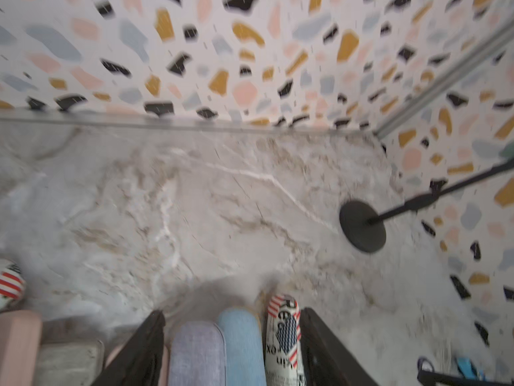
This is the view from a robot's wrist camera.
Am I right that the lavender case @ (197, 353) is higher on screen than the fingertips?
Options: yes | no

no

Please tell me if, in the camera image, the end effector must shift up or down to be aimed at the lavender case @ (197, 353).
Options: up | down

down

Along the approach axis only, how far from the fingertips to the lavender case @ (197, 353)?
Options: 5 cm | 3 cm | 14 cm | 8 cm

8 cm

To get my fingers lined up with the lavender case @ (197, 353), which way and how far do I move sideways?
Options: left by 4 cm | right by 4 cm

left by 4 cm

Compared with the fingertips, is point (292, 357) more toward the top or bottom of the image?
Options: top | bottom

bottom

